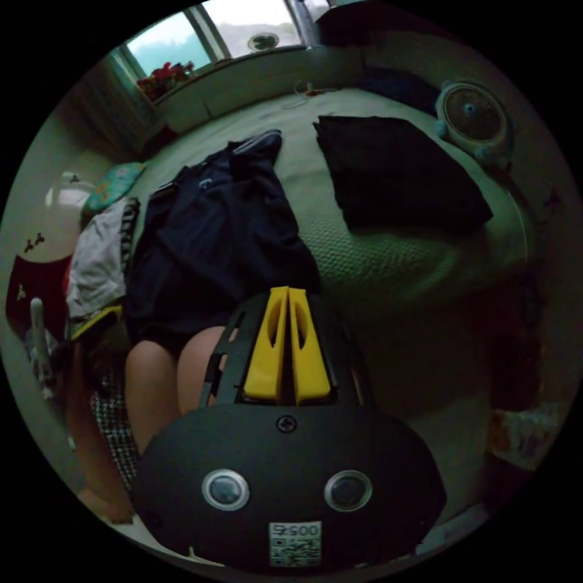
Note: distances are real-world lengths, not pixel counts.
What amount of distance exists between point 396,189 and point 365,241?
0.110 metres

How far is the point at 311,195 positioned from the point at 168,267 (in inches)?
12.93

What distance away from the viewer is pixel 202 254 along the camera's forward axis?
295mm

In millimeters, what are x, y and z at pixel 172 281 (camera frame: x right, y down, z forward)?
(-249, -29, 295)

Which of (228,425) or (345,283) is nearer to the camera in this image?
(228,425)

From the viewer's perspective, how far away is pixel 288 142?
1.177 feet

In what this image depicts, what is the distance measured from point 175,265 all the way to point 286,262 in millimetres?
244

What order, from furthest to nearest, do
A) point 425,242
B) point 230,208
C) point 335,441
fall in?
point 230,208
point 425,242
point 335,441

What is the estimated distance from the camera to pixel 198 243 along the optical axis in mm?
305

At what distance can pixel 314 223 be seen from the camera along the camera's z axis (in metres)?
0.257

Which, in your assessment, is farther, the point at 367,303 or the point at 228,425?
the point at 367,303

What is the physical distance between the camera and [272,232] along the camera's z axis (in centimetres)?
25.6

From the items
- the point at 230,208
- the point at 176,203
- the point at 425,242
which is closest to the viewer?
the point at 425,242

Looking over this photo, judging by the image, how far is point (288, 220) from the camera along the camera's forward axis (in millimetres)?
254

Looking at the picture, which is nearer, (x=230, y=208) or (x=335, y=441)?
(x=335, y=441)

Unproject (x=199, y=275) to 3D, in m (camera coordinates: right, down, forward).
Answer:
(-0.174, -0.037, 0.283)

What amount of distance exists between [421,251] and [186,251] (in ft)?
1.425

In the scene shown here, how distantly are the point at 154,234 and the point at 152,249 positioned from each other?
5.7 centimetres

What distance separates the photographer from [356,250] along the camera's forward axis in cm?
23.4

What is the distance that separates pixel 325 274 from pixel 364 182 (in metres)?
0.168

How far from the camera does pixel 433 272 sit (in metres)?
0.220

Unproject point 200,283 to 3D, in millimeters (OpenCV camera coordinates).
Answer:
(-170, -23, 281)

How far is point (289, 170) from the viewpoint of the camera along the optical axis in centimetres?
31.1
